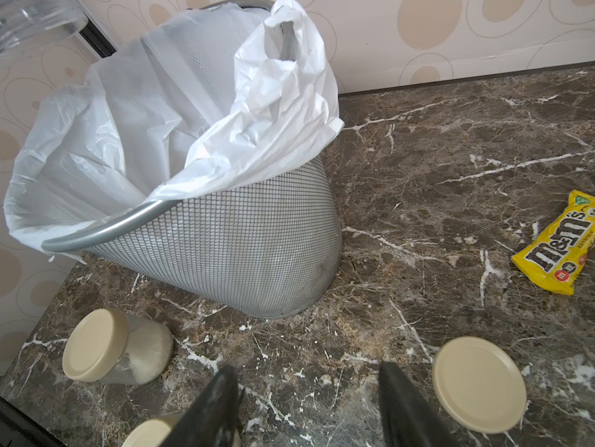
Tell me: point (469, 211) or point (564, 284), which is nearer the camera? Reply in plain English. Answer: Comparing point (469, 211) with point (564, 284), the nearer to the camera is point (564, 284).
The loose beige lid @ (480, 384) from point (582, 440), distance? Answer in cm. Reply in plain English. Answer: A string stretched from the loose beige lid @ (480, 384) to point (582, 440) would measure 9 cm.
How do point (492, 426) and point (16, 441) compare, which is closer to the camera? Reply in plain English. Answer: Looking at point (492, 426) and point (16, 441), the camera sits closer to point (492, 426).
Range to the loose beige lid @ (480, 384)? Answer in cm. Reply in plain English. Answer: In camera coordinates, the loose beige lid @ (480, 384) has a depth of 26 cm.
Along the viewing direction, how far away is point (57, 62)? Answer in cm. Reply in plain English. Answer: The camera sees point (57, 62) at a depth of 65 cm.
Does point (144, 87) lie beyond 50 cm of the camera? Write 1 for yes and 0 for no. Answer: 0
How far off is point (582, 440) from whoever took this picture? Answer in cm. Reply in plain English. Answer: From the viewpoint of this photo, point (582, 440) is 23 cm away.
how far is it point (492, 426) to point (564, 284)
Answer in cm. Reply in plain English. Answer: Between point (492, 426) and point (564, 284), the distance is 16 cm.
